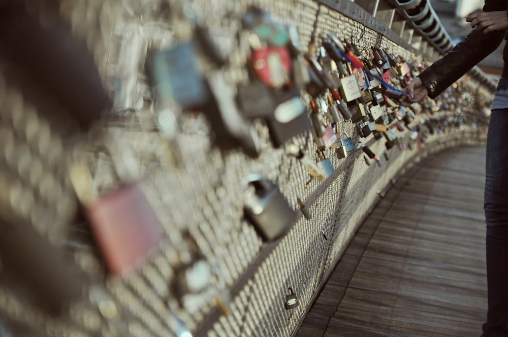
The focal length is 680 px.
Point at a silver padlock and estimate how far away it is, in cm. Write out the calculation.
Location: (267, 208)
Endpoints: (253, 174), (279, 237)
Size in the image = sqrt((279 - 253)^2 + (237 - 174)^2) = 68 px
Physical size ≈ 6.2 cm
Depth = focal length * physical size / size in the image = 680 * 6.2 / 68 = 62.0 cm
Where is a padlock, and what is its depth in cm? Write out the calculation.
Location: (118, 220)
Endpoints: (82, 162), (141, 260)
Size in the image = sqrt((141 - 82)^2 + (260 - 162)^2) = 114 px
Physical size ≈ 7.6 cm
Depth = focal length * physical size / size in the image = 680 * 7.6 / 114 = 45.3 cm
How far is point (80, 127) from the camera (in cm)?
43.4
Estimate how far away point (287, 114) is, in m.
0.604
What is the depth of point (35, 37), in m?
0.397
